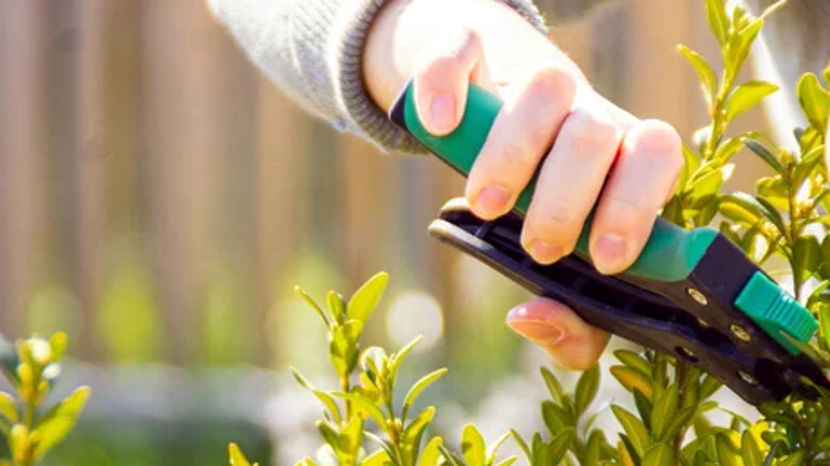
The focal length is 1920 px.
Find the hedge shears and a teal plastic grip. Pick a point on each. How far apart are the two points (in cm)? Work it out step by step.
Hedge shears: at (662, 289), depth ≈ 59.7 cm
Teal plastic grip: at (467, 147), depth ≈ 61.2 cm
Difference in the image plane ≈ 7.6 cm
Depth difference = 61.2 - 59.7 = 1.5 cm
Total distance = √(difference in the image plane² + depth difference²) = √(7.6² + 1.5²) = 7.7 cm
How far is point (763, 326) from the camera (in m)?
0.573
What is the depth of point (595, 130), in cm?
59.8
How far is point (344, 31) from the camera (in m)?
0.784
